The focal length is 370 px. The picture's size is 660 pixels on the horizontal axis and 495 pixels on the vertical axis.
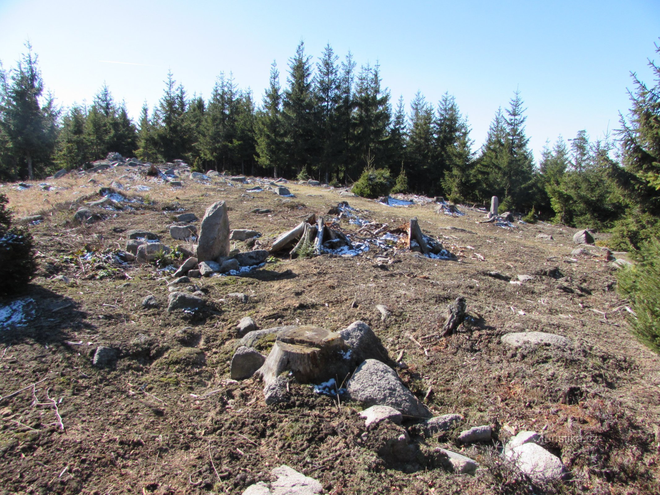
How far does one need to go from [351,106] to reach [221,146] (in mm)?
12373

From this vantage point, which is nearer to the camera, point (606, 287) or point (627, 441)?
point (627, 441)

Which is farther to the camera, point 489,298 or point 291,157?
point 291,157

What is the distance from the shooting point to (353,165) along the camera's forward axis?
3047cm

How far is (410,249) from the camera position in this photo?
27.4 ft

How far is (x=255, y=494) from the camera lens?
2.15 metres

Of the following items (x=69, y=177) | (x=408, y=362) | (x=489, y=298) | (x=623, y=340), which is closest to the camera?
(x=408, y=362)

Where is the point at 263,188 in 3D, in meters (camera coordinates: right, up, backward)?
(-3.14, 2.78, -17.36)

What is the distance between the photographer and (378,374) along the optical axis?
320cm

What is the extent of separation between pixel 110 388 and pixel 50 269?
374 centimetres

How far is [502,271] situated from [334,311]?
458cm

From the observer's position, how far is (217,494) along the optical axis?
7.14ft

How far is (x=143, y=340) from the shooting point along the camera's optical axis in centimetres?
380

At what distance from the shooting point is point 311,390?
3057 millimetres

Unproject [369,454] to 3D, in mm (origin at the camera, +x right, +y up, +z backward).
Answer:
(273, -1415, -2508)

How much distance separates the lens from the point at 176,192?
15.1 meters

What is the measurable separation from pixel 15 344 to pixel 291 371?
8.83ft

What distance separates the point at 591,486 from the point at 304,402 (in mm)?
1997

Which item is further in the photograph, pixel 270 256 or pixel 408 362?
pixel 270 256

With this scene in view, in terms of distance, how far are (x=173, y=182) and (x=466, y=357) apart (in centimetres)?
1629

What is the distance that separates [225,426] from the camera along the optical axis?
2.74 metres

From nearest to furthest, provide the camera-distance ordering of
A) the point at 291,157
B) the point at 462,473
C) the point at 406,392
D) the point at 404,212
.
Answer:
the point at 462,473, the point at 406,392, the point at 404,212, the point at 291,157

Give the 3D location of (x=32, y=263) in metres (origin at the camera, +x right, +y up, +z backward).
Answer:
(-3.91, -0.21, -4.83)
